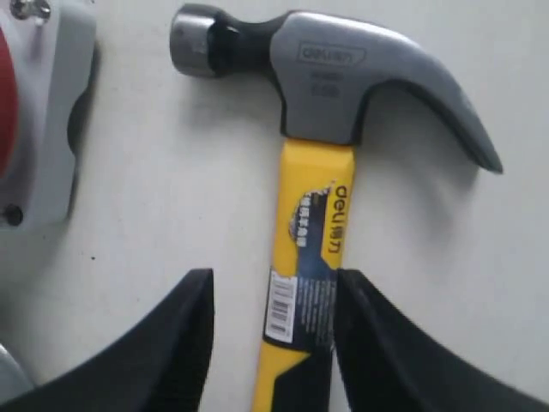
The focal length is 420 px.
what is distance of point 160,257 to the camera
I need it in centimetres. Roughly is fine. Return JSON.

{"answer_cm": 17}

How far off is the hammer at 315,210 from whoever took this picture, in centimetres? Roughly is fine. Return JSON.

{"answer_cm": 13}

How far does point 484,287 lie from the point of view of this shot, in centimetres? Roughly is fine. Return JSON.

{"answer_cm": 14}

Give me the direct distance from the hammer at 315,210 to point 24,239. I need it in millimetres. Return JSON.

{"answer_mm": 125}

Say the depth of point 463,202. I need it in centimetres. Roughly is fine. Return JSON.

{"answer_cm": 14}

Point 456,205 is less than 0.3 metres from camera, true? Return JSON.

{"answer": true}

